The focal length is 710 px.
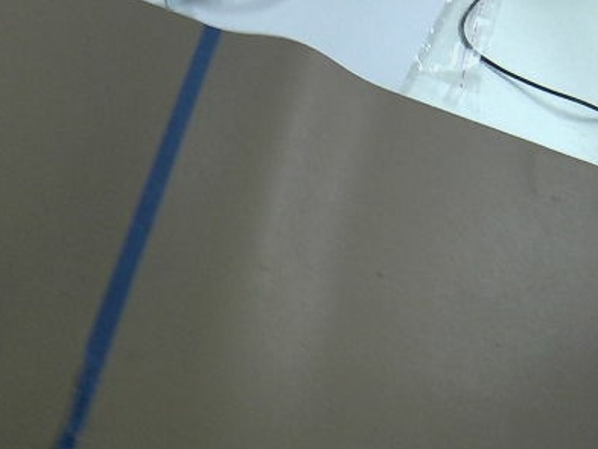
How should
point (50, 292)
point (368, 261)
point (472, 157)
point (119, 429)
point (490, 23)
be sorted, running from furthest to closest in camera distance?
point (490, 23) > point (472, 157) > point (368, 261) > point (50, 292) > point (119, 429)

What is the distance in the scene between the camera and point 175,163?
1.203 feet

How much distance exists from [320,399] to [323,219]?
3.73 inches

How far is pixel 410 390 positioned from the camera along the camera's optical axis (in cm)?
33.9

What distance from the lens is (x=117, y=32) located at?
394mm

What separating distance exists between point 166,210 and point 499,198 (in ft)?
0.611

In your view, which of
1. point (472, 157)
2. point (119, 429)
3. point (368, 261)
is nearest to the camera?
point (119, 429)

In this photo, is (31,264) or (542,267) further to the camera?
(542,267)

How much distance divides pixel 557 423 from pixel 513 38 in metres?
0.371

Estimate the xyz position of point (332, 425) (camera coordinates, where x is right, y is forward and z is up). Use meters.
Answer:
(0.015, 0.323, -0.093)

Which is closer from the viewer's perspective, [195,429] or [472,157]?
[195,429]

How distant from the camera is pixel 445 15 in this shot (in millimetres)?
600

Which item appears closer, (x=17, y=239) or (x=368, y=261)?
(x=17, y=239)

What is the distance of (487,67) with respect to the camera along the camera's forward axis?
23.08 inches

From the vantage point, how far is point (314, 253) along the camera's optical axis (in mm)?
361

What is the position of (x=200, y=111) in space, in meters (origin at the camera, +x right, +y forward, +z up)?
(-0.052, 0.383, 0.059)

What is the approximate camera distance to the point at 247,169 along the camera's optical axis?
0.374 meters

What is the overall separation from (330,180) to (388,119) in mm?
56

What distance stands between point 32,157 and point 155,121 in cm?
6.3

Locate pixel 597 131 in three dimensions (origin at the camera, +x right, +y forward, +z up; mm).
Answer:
(248, 584, 77)

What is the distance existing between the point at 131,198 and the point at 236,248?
57 millimetres

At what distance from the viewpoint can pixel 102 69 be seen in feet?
1.252

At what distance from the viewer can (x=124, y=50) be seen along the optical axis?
0.389 m
